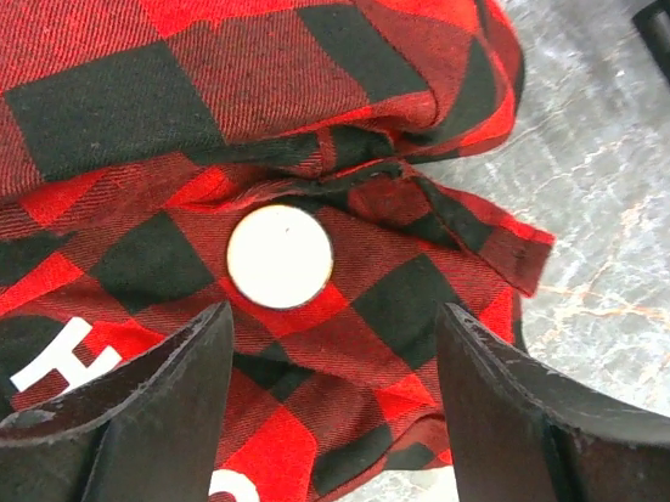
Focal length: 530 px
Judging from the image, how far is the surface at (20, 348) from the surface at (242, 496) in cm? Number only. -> 10.5
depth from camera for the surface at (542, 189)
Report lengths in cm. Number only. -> 28.5
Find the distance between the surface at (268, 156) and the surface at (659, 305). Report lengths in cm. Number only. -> 25.1
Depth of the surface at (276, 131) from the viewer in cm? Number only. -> 13.0
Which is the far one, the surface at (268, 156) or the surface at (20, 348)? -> surface at (20, 348)
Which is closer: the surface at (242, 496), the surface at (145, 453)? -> surface at (145, 453)
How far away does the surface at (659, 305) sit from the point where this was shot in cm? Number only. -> 29.1
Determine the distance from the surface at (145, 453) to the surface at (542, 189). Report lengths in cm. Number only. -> 25.8
